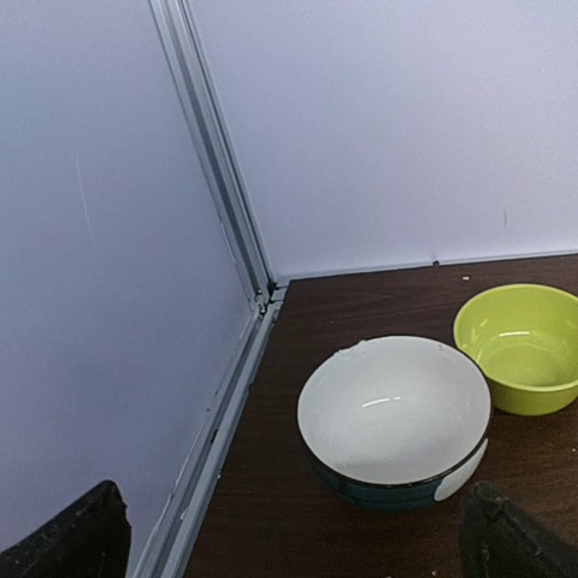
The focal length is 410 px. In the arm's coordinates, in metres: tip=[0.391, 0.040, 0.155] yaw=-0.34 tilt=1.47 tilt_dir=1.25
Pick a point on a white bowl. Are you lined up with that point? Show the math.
White bowl: pixel (394, 410)
Where the gripper would land if lowered straight down: below the picture
Error right in the picture ~ 0.043 m
Error up in the picture ~ 0.135 m
Picture right, in the arm's axes = (cos(yaw), sin(yaw)) = (cos(-0.34), sin(-0.34)) = (0.943, -0.333)
Picture up, in the arm's axes = (-sin(yaw), cos(yaw)) = (0.333, 0.943)
Move = error right * picture right + error up * picture up = 0.043 * (0.943, -0.333) + 0.135 * (0.333, 0.943) = (0.086, 0.113) m
Target = tip + move = (0.391, 0.040) + (0.086, 0.113) = (0.477, 0.153) m
Length of the move = sqrt(0.086**2 + 0.113**2) = 0.142 m
Lined up (within 0.02 m)? 0.142 >= 0.02, so no
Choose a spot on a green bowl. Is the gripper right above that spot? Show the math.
Green bowl: pixel (530, 347)
Where the gripper would land if lowered straight down: below the picture
Error right in the picture ~ 0.165 m
Error up in the picture ~ 0.172 m
Picture right, in the arm's axes = (cos(yaw), sin(yaw)) = (cos(-0.34), sin(-0.34)) = (0.943, -0.333)
Picture up, in the arm's axes = (-sin(yaw), cos(yaw)) = (0.333, 0.943)
Move = error right * picture right + error up * picture up = 0.165 * (0.943, -0.333) + 0.172 * (0.333, 0.943) = (0.213, 0.107) m
Target = tip + move = (0.391, 0.040) + (0.213, 0.107) = (0.604, 0.147) m
Length of the move = sqrt(0.213**2 + 0.107**2) = 0.238 m
Lined up (within 0.02 m)? 0.238 >= 0.02, so no
